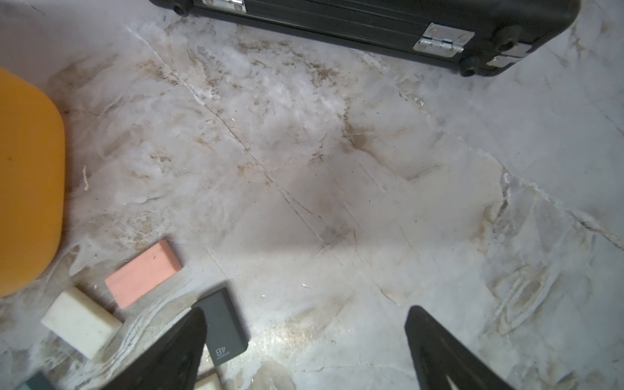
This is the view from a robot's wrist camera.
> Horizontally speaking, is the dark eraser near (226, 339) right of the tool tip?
No.
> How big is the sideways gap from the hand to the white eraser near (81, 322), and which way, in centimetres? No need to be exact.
Left: 16 cm.
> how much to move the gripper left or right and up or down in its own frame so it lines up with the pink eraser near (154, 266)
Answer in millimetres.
Left: 111 mm, then down: 26 mm.
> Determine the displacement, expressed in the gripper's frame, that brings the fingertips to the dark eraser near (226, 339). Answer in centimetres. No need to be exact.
Left: 6 cm, then down: 7 cm, then forward: 3 cm.
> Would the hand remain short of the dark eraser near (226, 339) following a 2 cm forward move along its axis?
Yes.
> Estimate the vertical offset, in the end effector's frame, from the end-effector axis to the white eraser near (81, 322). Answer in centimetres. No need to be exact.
Down: 6 cm.
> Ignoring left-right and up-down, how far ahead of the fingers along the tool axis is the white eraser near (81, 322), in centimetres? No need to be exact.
4 cm.
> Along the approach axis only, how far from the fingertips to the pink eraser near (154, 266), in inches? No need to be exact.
2 in.
